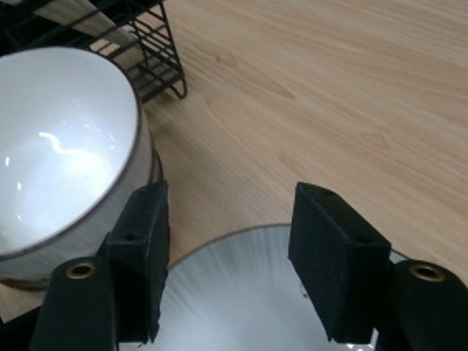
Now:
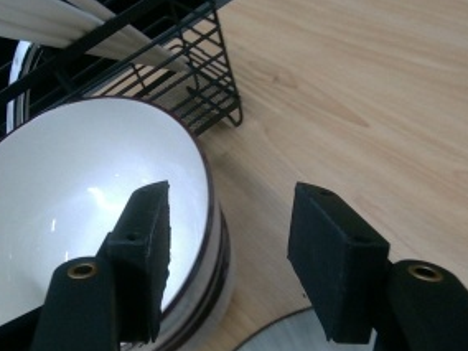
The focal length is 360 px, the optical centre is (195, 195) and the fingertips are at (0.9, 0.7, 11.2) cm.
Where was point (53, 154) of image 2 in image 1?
[6, 100]
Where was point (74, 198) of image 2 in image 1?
[26, 144]
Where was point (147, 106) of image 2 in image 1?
[96, 57]
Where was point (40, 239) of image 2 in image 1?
out of view
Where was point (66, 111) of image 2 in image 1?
[19, 59]
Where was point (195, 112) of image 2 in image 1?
[139, 82]
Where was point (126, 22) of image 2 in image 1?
out of view
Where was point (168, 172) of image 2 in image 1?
[113, 123]
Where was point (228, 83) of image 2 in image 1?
[170, 55]
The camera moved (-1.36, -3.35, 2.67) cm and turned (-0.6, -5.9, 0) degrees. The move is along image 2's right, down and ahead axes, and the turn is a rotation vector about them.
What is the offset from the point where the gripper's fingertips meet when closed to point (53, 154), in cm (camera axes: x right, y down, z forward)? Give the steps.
Match in image 1: (6, 100)
Lens distortion: small
With the camera's turn undone = (6, 100) rotated by (0.6, 5.9, 0) degrees = (51, 100)
Disparity in y = 100 - 154 = -54 px
Pixels from centre = 100 - 195 = -95 px
Depth = (focal length * move down - pixels from centre * move ahead) / disparity = (360 * (-3.35) - (-95) * 2.67) / (-54) = (-1206 - (-253.65)) / (-54) = -952.35 / (-54) = 17.6 cm
Right of the camera = (x - centre x) * depth / focal length = (53 - 195) * 17.6 / 360 = -6.9 cm
Down from the camera = (y - centre y) * depth / focal length = (154 - 195) * 17.6 / 360 = -2.0 cm
From the fingertips = (right, down, depth) - fingertips = (-6.9, -2.0, 17.6) - (0.9, 0.7, 11.2) = (-7.8, -2.7, 6.4) cm
Between the fingers? no
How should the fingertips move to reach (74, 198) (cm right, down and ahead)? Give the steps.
Match in image 1: (26, 144)
Lens distortion: small
With the camera's turn undone = (26, 144) rotated by (0.6, 5.9, 0) degrees = (69, 142)
Disparity in y = 142 - 198 = -56 px
Pixels from centre = 142 - 195 = -53 px
Depth = (focal length * move down - pixels from centre * move ahead) / disparity = (360 * (-3.35) - (-53) * 2.67) / (-56) = (-1206 - (-141.51)) / (-56) = -1064.49 / (-56) = 19.0 cm
Right of the camera = (x - centre x) * depth / focal length = (74 - 195) * 19.0 / 360 = -6.4 cm
Down from the camera = (y - centre y) * depth / focal length = (198 - 195) * 19.0 / 360 = 0.2 cm
From the fingertips = (right, down, depth) - fingertips = (-6.4, 0.2, 19.0) - (0.9, 0.7, 11.2) = (-7.3, -0.5, 7.8) cm
Between the fingers? no
